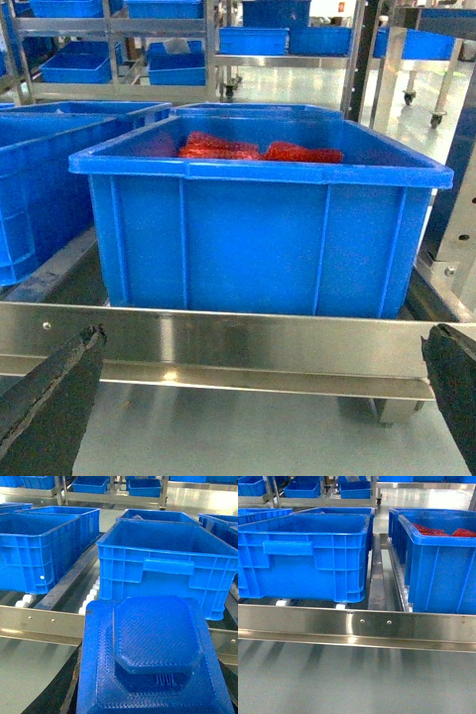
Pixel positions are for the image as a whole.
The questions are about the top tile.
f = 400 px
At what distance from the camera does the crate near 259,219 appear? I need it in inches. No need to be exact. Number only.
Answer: 15
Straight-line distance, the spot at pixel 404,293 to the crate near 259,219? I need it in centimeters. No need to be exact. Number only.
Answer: 18
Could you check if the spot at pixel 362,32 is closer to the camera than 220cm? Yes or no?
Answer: Yes.
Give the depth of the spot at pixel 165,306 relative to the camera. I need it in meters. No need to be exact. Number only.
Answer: 0.43
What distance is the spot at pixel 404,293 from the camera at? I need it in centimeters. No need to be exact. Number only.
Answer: 42
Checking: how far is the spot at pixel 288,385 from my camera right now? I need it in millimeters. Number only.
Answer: 419
